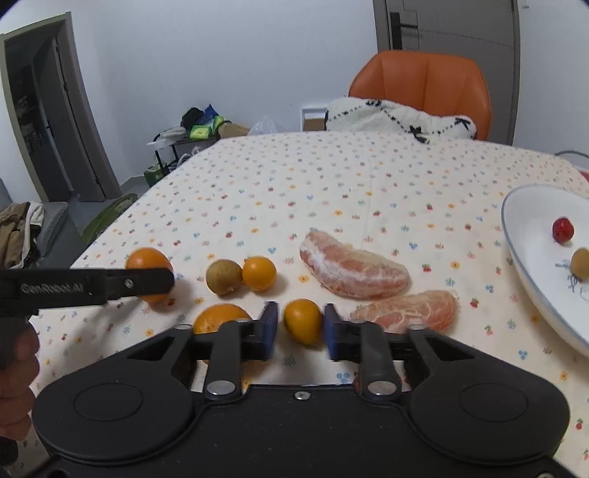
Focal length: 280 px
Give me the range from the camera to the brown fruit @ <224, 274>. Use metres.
0.186
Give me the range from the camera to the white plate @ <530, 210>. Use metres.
0.189
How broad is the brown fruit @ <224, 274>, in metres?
0.028
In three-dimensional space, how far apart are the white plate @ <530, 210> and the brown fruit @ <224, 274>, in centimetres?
27.2
